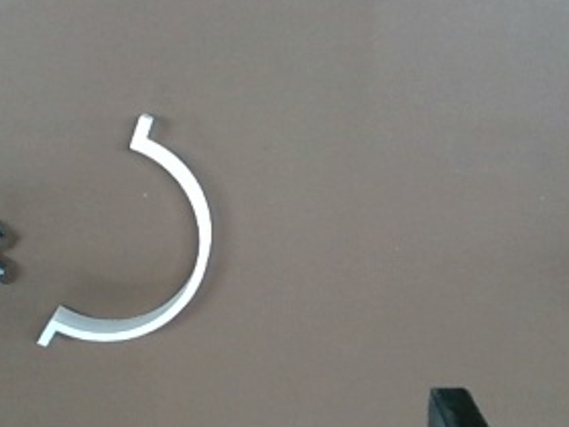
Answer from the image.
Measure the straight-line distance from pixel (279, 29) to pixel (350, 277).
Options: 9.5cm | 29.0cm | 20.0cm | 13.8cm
20.0cm

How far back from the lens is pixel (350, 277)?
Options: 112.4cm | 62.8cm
62.8cm

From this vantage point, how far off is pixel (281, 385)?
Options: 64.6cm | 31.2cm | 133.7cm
64.6cm

